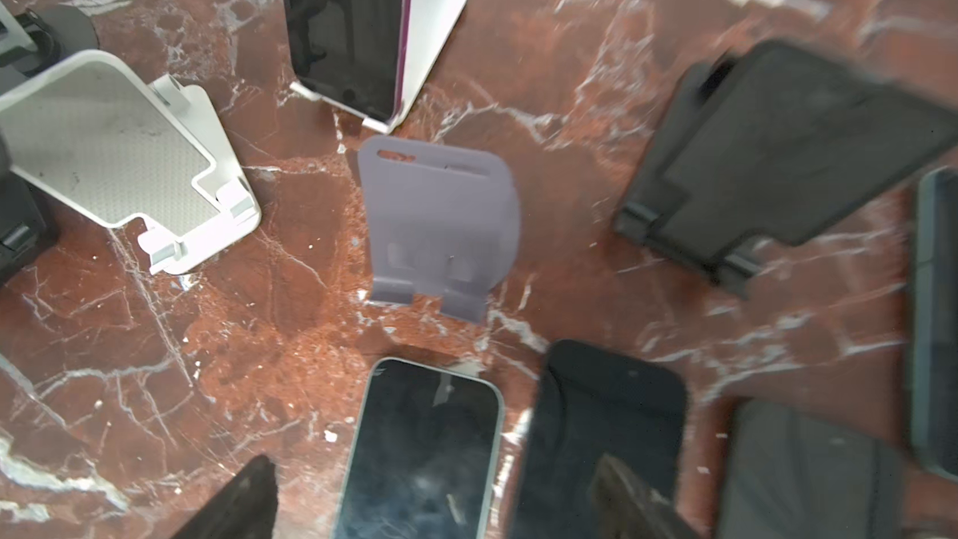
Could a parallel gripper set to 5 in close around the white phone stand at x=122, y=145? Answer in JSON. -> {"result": true}
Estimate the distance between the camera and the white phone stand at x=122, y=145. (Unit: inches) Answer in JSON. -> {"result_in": 7.0}
